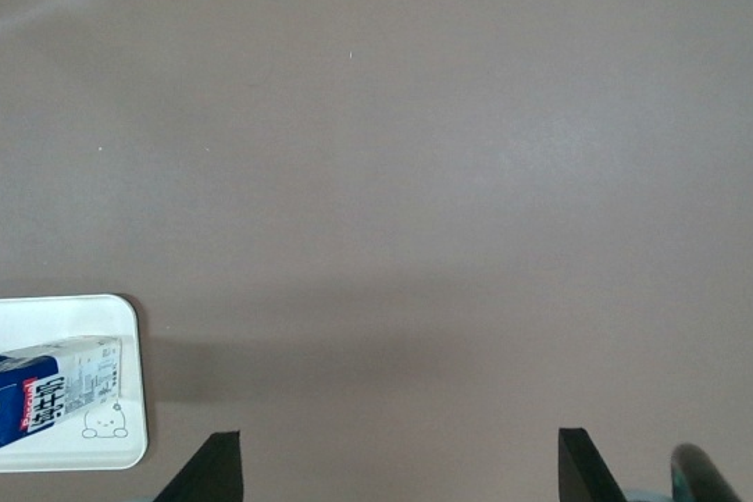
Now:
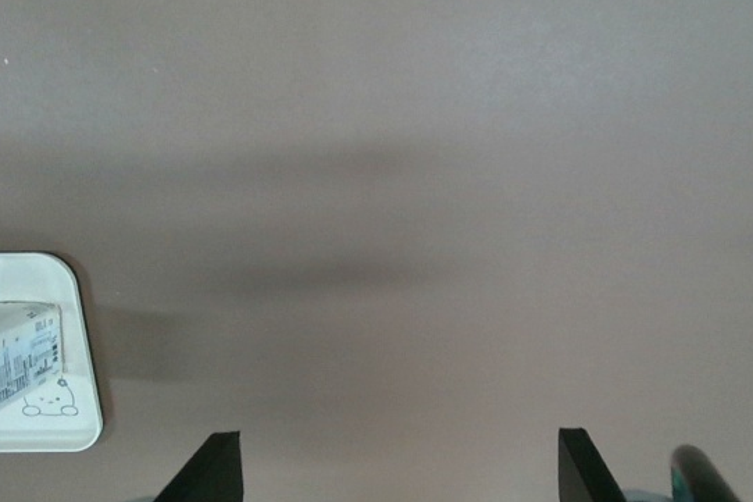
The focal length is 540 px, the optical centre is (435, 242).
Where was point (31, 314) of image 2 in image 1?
[100, 343]
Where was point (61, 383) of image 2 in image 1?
[116, 407]
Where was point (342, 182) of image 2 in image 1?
[349, 230]
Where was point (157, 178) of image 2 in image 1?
[205, 232]
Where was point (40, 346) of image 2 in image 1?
[105, 370]
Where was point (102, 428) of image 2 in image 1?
[146, 449]
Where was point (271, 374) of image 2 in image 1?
[290, 395]
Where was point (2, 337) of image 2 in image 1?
[79, 356]
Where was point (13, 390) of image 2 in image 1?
[82, 402]
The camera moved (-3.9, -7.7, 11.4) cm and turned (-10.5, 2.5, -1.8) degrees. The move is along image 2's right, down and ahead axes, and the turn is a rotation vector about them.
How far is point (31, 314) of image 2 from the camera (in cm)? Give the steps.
In image 1: (100, 343)
Lens distortion: small
Without the rotation = (100, 343) rotated by (10.5, -2.5, 1.8) degrees = (71, 233)
Disparity in y = 233 - 314 = -81 px
Pixels from centre = 233 - 242 = -9 px
Depth = (focal length * move down - pixels from centre * move ahead) / disparity = (540 * (-7.7) - (-9) * 11.4) / (-81) = (-4158 - (-102.6)) / (-81) = -4055.4 / (-81) = 50.1 cm
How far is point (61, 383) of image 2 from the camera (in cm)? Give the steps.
In image 1: (116, 407)
Lens distortion: small
Without the rotation = (116, 407) rotated by (10.5, -2.5, 1.8) degrees = (92, 296)
Disparity in y = 296 - 383 = -87 px
Pixels from centre = 296 - 242 = 54 px
Depth = (focal length * move down - pixels from centre * move ahead) / disparity = (540 * (-7.7) - 54 * 11.4) / (-87) = (-4158 - 615.6) / (-87) = -4773.6 / (-87) = 54.9 cm
